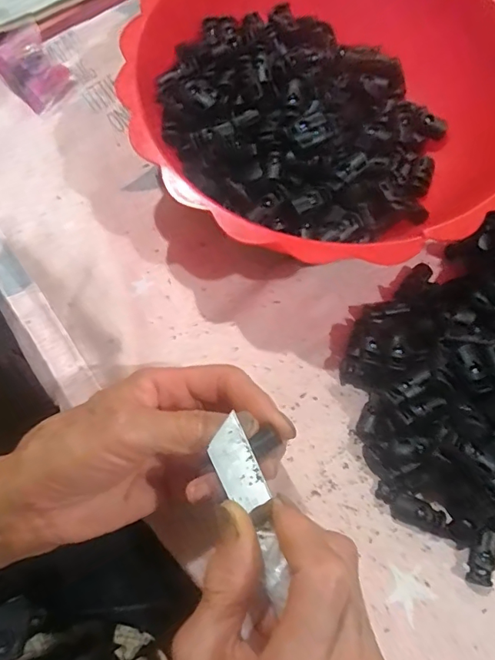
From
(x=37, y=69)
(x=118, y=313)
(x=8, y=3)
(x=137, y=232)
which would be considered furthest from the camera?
(x=8, y=3)

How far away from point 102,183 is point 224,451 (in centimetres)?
22.3

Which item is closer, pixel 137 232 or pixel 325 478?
pixel 325 478

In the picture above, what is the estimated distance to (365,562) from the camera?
244mm

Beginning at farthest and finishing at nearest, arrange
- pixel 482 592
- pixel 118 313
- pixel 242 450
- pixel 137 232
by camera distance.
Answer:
pixel 137 232, pixel 118 313, pixel 482 592, pixel 242 450

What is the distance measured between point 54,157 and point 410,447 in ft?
0.989

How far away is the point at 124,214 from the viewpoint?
33.1cm

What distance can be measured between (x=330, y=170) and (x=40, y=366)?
0.215 metres

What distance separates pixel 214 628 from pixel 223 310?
18.1cm

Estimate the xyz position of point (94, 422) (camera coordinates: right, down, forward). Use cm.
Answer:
(-6.6, 4.1, 20.6)

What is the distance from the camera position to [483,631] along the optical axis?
233mm

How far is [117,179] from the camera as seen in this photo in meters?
0.344

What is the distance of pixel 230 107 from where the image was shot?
0.311m

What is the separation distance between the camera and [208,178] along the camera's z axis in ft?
1.009

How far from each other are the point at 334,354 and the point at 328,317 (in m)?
0.025

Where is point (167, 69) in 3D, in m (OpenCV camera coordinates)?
(-0.050, -0.162, 0.322)

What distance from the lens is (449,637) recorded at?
230 millimetres

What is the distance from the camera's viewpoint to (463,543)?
9.67 inches

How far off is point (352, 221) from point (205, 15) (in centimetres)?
17.4

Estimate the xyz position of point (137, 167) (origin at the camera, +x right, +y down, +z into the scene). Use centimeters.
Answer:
(-7.7, -11.2, 35.0)

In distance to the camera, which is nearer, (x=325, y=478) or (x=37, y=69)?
(x=325, y=478)

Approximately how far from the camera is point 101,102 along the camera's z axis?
36.9 cm

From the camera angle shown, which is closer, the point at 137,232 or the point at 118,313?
the point at 118,313
